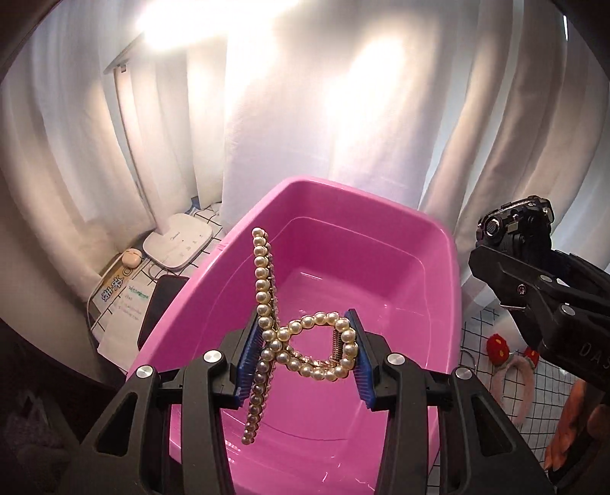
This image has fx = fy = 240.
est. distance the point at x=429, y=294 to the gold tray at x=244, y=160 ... Can't see any gold tray.
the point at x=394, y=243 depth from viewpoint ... 32.7 centimeters.
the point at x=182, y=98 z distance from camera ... 36.4 centimeters.
